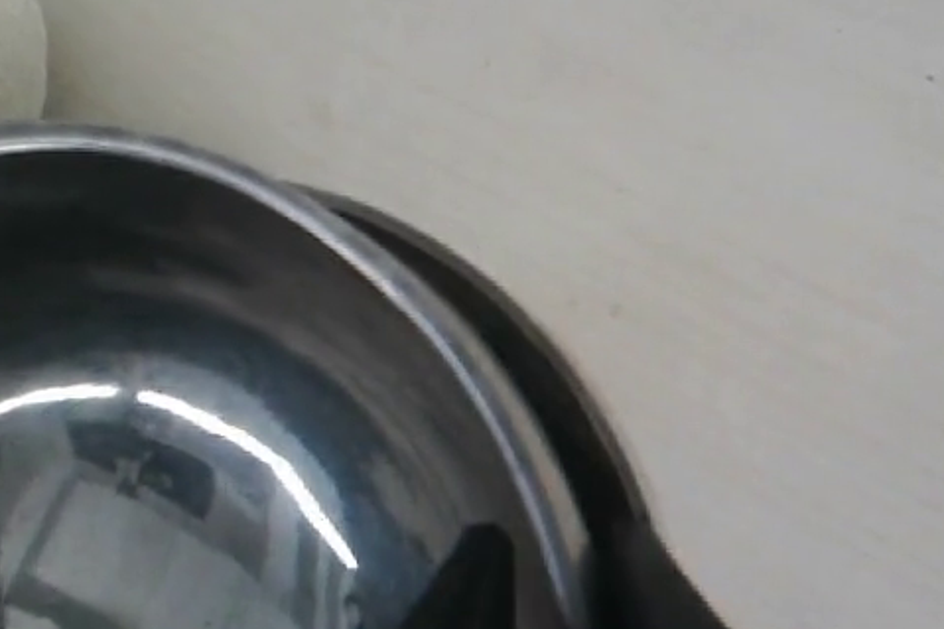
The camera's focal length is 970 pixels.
**does the gripper's pointing line pass within 3 centimeters of the wider steel bowl near column 158, row 493
(Y/N)**
N.

**How far must the jaws travel forward to reach the level of the wider steel bowl near column 158, row 493?**
Estimated 2.7 centimeters.

